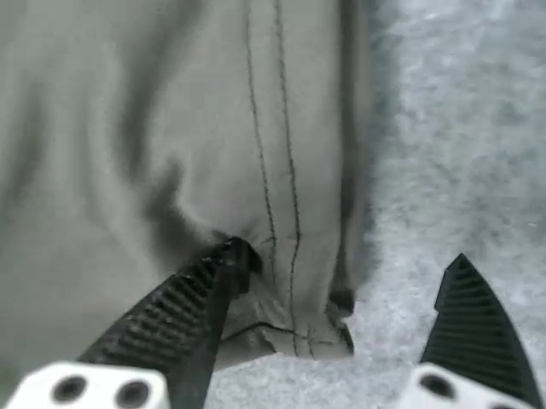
**Question:** How far off is the spot at pixel (462, 274) from whoever took this picture, in cm?
**Answer:** 10.7 centimetres.

**Question:** Could you check if the folded olive-grey cloth shirt seen at (129, 128) is closer to the camera than 6 centimetres?
**Answer:** No.

**Question:** What depth would a depth sensor at the camera report for the spot at pixel (235, 295), in cm?
**Answer:** 11.9 centimetres.

**Question:** how far away is the spot at pixel (413, 152) from the camera in this shot
I need it in cm.
**Answer:** 10.3 centimetres.

**Question:** What's the distance from my viewpoint to the spot at pixel (56, 116), in cm?
**Answer:** 11.2 centimetres.

**Question:** What's the range from the camera to the spot at pixel (330, 100), in cm?
**Answer:** 9.4 centimetres.

**Question:** How far would I have to move to get from the folded olive-grey cloth shirt seen at (129, 128) to the spot at pixel (450, 248) in a straight line, in cm?
**Answer:** 10.0 centimetres.

